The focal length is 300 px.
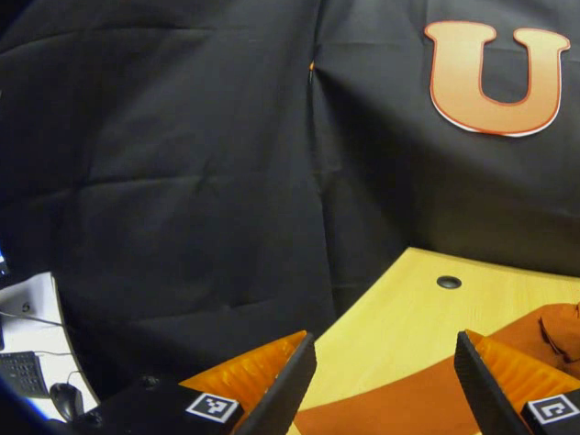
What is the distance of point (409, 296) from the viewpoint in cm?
49.5

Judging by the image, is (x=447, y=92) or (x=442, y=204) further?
(x=442, y=204)

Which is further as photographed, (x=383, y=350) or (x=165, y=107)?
(x=165, y=107)

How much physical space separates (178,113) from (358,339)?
612mm

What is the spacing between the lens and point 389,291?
51.9cm

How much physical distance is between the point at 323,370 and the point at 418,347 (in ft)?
0.477

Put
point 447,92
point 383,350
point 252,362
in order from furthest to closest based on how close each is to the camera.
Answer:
1. point 447,92
2. point 383,350
3. point 252,362

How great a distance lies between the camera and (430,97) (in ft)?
1.734

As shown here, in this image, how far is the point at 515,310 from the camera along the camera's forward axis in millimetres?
389

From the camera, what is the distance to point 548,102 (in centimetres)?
36.7

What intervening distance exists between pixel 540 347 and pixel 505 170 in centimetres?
40.5

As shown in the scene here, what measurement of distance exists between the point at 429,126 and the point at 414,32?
0.270 meters

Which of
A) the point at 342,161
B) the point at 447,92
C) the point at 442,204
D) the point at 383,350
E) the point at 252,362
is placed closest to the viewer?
the point at 252,362

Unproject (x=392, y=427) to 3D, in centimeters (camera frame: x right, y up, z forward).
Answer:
(8.5, -26.5, 23.4)

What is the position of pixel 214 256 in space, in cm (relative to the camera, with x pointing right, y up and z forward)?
(-18.6, -10.2, 68.6)

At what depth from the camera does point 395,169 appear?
2.101 ft

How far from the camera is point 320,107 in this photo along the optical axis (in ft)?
2.215

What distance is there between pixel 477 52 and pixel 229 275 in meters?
0.809

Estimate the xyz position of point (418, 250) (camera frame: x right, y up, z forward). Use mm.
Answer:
(315, -97, 675)

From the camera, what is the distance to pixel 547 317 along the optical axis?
1.079 ft

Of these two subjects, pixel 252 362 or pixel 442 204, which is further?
pixel 442 204

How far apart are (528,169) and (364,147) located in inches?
15.01

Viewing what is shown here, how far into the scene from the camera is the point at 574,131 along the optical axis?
13.62 inches
